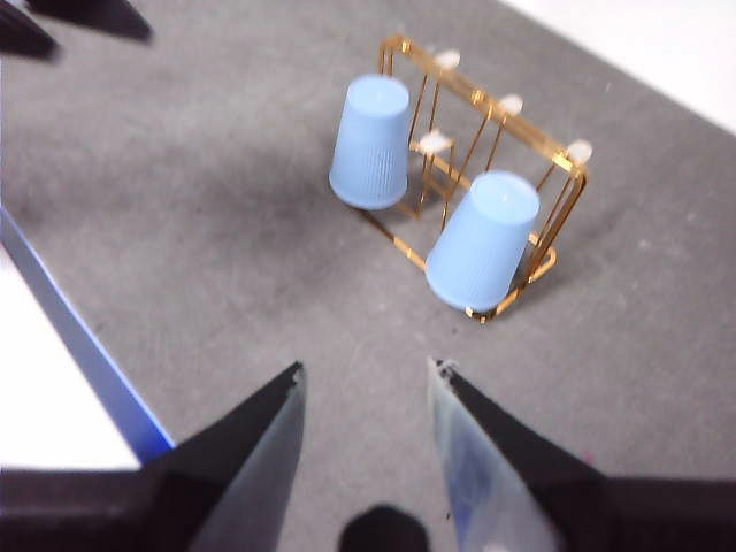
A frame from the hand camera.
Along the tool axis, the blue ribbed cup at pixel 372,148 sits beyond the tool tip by 37.8 cm.
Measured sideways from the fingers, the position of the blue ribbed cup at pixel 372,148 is 0.5 cm to the left.
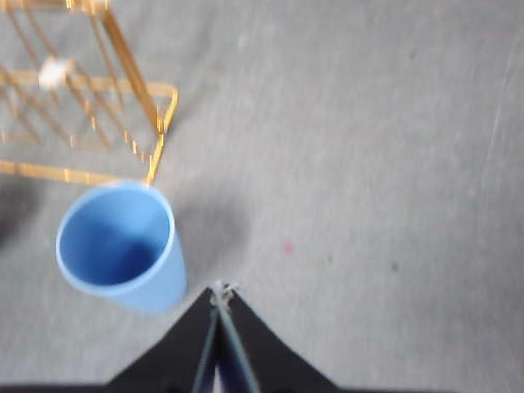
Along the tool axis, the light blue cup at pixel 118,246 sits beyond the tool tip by 24.9 cm.
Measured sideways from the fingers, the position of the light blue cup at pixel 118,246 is 8.9 cm to the left.
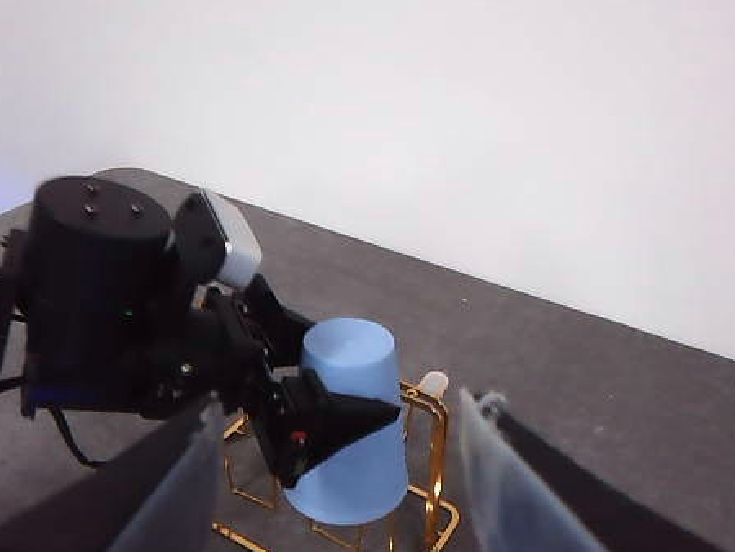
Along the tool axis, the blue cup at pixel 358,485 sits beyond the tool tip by 25.1 cm.
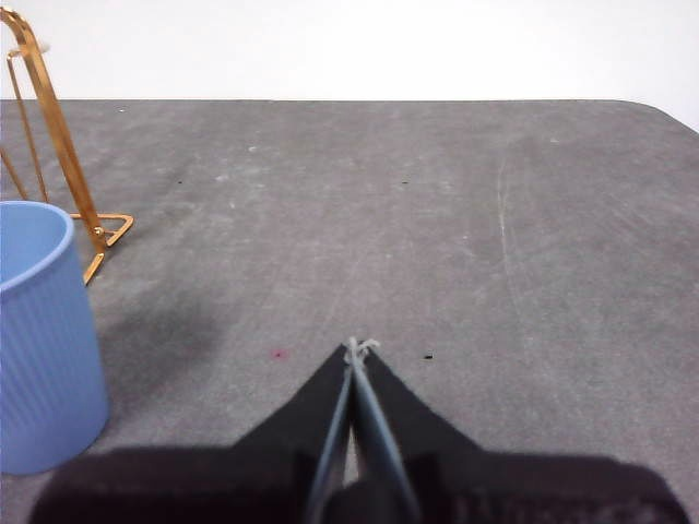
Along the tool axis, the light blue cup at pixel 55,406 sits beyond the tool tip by 7.5 cm.
